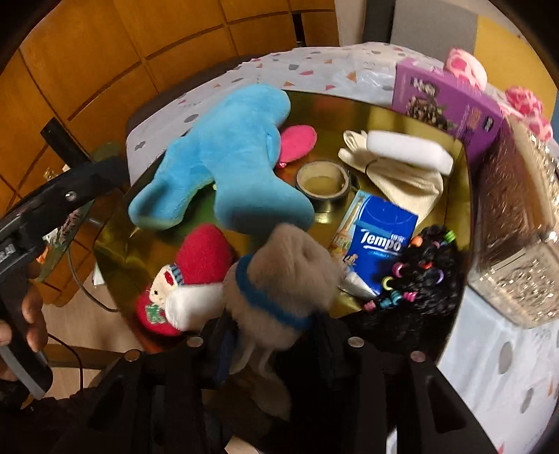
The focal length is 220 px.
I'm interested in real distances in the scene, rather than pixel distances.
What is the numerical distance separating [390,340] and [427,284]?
0.110ft

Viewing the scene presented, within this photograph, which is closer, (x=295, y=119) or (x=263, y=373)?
(x=263, y=373)

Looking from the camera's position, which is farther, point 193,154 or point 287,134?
point 287,134

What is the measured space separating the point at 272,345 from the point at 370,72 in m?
0.49

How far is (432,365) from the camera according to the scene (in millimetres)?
56

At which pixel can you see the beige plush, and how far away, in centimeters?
[287, 279], 8.4 centimeters

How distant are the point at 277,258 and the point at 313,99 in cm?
20.8

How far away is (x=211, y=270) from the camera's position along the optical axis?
5.60 inches

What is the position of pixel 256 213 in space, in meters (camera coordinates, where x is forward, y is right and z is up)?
(0.128, -0.011, 0.019)

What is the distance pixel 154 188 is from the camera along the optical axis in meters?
0.16

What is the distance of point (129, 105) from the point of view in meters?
0.55

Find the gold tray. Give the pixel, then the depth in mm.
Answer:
(400,118), 158 mm

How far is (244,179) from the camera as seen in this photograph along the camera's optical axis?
0.438 feet

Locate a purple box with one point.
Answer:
[450, 101]

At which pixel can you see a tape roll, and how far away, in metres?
(322, 182), 0.181 metres

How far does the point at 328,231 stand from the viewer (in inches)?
6.57

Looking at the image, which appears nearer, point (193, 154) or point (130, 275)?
point (193, 154)

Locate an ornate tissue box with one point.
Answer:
[516,223]

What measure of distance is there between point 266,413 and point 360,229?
0.454 ft

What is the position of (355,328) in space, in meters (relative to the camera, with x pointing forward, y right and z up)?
(0.106, 0.044, -0.047)

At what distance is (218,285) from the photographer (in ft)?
0.43

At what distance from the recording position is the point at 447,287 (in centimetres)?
8.2
